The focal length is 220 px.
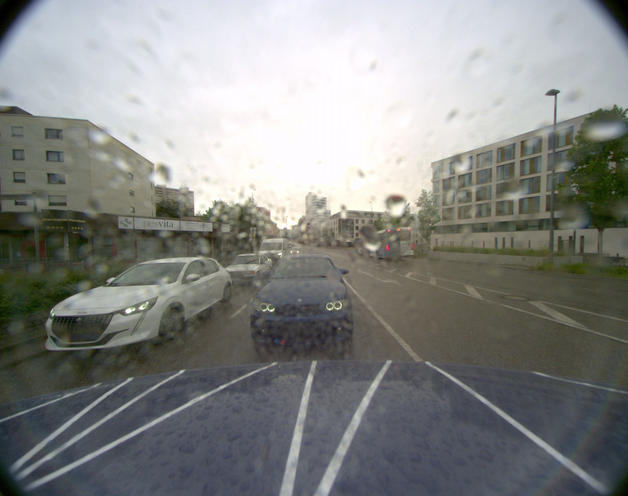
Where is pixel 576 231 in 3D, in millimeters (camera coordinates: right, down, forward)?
(40005, -2872, 33788)

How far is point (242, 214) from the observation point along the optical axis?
43947 mm

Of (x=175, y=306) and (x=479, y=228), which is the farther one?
(x=479, y=228)

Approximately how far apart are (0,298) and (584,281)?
19.5m

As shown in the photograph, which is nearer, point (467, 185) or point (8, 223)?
point (8, 223)

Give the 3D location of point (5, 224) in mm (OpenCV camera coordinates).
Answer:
(-18745, -1579, 13331)

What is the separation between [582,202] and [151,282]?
1818 centimetres

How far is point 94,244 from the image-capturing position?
50.9 feet

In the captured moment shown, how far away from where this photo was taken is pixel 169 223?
678 inches

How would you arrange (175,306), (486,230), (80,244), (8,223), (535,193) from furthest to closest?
1. (486,230)
2. (535,193)
3. (80,244)
4. (8,223)
5. (175,306)

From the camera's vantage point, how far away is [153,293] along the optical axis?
4.15 meters

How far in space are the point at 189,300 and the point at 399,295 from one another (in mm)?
6109

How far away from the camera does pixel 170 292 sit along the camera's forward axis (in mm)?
4233

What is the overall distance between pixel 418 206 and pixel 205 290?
2446 cm

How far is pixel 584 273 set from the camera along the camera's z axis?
10399 mm

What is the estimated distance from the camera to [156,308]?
372 centimetres

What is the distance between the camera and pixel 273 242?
18.5m

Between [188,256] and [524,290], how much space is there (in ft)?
72.7

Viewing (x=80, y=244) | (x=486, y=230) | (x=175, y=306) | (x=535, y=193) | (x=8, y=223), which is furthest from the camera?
(x=486, y=230)

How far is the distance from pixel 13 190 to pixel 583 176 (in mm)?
52875

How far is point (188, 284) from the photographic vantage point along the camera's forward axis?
14.8ft

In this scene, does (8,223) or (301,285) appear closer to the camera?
(301,285)

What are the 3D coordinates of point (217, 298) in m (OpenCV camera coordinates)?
(-2.59, 1.29, 5.87)
